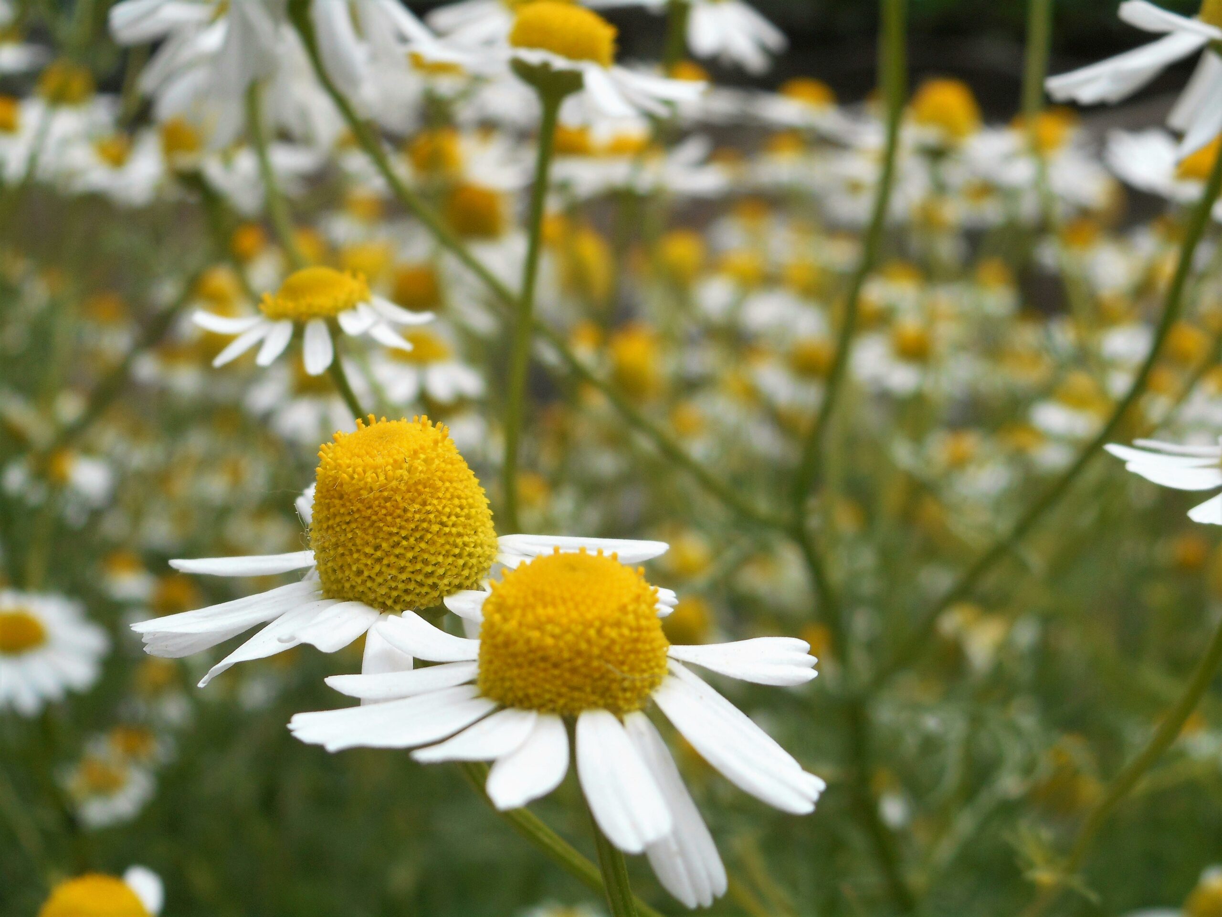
(1) 5 in: is the conical yellow disc floret @ (398, 517) farther than that from the camera? Format: JSON
Solution: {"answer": false}
(2) Could you check which is nearer to the camera, pixel (533, 705) or the green stem @ (527, 312)? Format: JSON
Solution: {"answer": "pixel (533, 705)"}
(3) Could you estimate how far the daisy head in profile @ (367, 553) is from the camera? Give it in inches. Format: JSON
Solution: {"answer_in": 3.1}
(4) Let me know the depth of pixel (547, 605). Give it in inches. Format: JSON
Solution: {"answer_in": 2.9}
(5) Where along the depth axis is the white petal @ (394, 721), counting from the camera? Give it in inches. Format: JSON
Solution: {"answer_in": 2.7}
